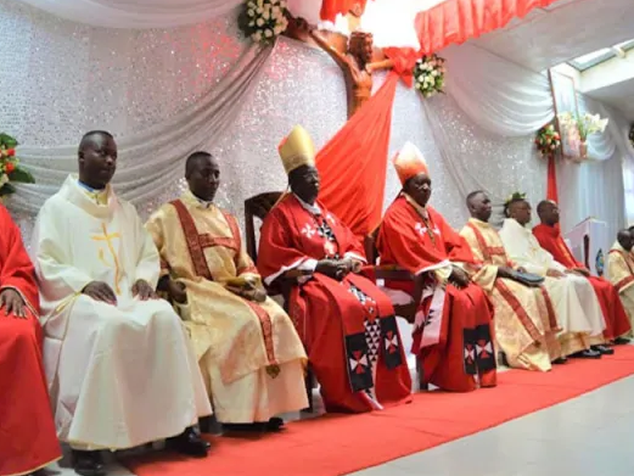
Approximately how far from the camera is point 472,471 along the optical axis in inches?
104

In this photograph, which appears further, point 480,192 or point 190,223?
point 480,192

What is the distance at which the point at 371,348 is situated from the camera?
408cm

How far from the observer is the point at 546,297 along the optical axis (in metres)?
5.63

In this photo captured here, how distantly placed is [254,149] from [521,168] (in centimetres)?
452

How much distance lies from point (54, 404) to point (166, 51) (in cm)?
274

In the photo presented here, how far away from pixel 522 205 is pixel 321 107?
2.21 m

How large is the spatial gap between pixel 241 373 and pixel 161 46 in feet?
8.25

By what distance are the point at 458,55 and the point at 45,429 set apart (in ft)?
20.6

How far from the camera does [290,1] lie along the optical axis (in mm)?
5665

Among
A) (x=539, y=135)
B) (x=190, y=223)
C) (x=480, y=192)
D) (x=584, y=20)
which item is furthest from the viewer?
(x=539, y=135)

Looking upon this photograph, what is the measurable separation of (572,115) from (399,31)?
3.73m

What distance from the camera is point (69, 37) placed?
423 cm

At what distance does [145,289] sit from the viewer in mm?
3224

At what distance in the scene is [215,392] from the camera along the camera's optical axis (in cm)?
339

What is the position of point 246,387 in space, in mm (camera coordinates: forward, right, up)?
(3366, -352, -747)

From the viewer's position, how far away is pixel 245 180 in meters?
5.21

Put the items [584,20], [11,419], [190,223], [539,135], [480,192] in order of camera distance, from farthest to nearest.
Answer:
1. [539,135]
2. [584,20]
3. [480,192]
4. [190,223]
5. [11,419]

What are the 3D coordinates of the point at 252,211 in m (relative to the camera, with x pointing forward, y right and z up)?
(4.67, -0.45, 0.19)

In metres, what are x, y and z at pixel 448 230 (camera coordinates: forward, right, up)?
(5.28, 1.03, 0.06)

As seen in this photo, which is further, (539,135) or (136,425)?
(539,135)

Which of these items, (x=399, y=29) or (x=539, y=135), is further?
(x=539, y=135)

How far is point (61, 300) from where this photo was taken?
3.00 m
